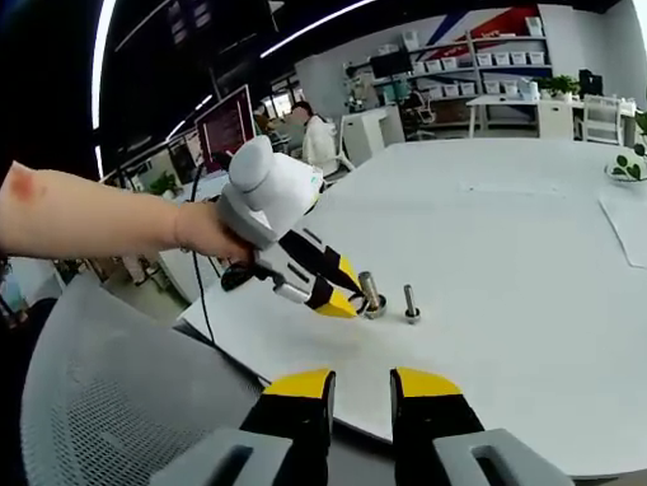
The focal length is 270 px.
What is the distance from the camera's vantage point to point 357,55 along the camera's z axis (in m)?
4.693

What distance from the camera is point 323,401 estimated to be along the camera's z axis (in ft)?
0.266

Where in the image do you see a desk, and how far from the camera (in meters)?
(365, 138), 3.380 meters

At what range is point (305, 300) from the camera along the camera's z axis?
254 mm

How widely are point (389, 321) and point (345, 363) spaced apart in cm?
8.4

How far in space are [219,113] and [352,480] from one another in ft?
3.198

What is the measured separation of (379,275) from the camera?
439 millimetres

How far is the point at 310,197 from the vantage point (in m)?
0.209

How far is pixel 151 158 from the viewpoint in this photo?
477.7 centimetres

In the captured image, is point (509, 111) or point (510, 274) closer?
point (510, 274)

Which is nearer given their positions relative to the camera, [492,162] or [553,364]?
[553,364]

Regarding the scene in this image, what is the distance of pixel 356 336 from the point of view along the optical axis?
13.56 inches

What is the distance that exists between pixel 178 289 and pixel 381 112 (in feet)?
11.245

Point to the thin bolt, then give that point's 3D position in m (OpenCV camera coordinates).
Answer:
[411, 300], at (0.107, 0.071, 0.312)

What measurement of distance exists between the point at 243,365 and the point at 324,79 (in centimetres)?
603.5

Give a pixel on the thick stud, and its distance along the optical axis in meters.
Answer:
[367,293], 0.345 meters

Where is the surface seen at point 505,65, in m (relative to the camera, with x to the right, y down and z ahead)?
(2.954, -3.104, 3.034)

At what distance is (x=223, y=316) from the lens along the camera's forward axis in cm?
49.4

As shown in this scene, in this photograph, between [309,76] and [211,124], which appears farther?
[309,76]

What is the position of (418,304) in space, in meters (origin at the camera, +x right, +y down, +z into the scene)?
(0.132, 0.086, 0.352)
